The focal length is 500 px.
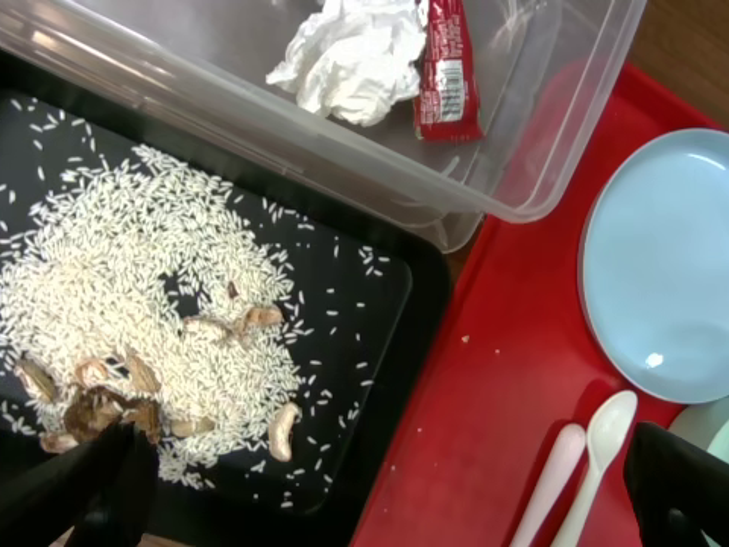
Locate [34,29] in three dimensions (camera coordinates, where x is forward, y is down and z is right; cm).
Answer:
(25.8, -12.4, -16.8)

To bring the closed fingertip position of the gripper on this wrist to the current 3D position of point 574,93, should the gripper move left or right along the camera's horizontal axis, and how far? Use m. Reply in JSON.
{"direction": "right", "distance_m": 0.092}

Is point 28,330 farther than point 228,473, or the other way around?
point 228,473

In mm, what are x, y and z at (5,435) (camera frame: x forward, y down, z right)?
(261, 83, -184)

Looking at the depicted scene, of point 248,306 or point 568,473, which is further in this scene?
point 568,473

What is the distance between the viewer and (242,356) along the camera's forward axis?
28.1cm

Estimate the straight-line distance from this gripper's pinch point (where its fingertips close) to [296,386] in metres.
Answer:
0.20

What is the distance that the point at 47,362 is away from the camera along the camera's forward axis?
26.2cm

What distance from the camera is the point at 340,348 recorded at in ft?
0.96

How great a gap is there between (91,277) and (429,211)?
190 millimetres

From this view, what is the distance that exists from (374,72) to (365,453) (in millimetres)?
212

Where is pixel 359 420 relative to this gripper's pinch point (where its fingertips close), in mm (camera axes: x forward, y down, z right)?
(202, 54, -7)

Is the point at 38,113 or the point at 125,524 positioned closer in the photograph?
the point at 125,524

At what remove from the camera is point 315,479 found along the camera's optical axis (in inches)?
11.57

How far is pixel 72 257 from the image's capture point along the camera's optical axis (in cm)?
26.4

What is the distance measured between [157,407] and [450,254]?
18.8 centimetres

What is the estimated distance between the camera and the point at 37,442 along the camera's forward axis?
262 millimetres

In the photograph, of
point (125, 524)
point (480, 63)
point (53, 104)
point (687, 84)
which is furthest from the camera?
point (687, 84)

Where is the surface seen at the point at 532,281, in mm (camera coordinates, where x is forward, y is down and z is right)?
(317, 5, 110)

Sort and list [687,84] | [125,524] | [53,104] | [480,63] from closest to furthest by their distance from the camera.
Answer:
[125,524], [53,104], [480,63], [687,84]

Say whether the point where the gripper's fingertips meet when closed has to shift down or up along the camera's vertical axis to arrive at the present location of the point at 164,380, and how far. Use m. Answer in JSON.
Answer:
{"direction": "down", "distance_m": 0.024}

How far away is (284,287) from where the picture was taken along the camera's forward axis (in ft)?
0.94

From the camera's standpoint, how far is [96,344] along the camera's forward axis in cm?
26.6

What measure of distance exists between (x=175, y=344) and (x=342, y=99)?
0.16m

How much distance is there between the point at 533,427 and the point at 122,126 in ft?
0.99

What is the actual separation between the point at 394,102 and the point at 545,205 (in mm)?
107

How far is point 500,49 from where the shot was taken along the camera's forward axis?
30.5 centimetres
